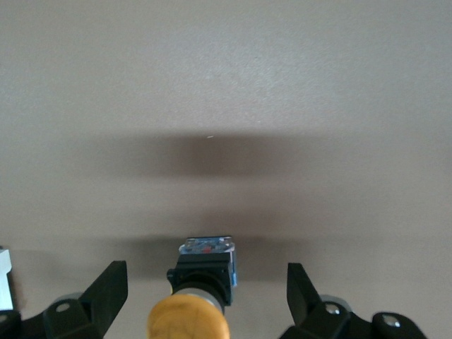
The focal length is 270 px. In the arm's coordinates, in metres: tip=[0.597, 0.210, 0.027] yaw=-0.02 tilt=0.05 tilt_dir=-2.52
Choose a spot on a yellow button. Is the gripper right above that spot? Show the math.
Yellow button: at (190, 316)
Going straight down, the gripper lands at: (209, 270)
Offset right in the image ≈ -0.004 m
Offset up in the image ≈ 0.003 m
Image right, in the arm's axes = (cos(yaw), sin(yaw)) = (cos(-0.02), sin(-0.02)) = (1.000, -0.020)
Image up, in the arm's axes = (-sin(yaw), cos(yaw)) = (0.020, 1.000)
Move = offset right × image right + offset up × image up = -0.004 × (1.000, -0.020) + 0.003 × (0.020, 1.000) = (-0.004, 0.003) m
Target = tip + move = (0.597, 0.210) + (-0.004, 0.003) = (0.593, 0.213) m
Distance to move = √((-0.004)² + 0.003²) = 0.005 m
Lined up (within 0.02 m)? 0.005 < 0.02, so yes
